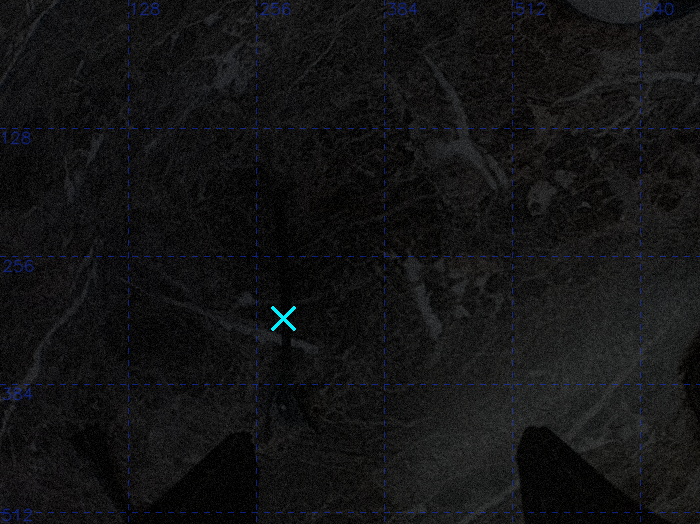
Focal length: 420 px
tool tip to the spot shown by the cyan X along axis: 9 centimeters
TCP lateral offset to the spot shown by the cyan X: 5 centimeters to the left
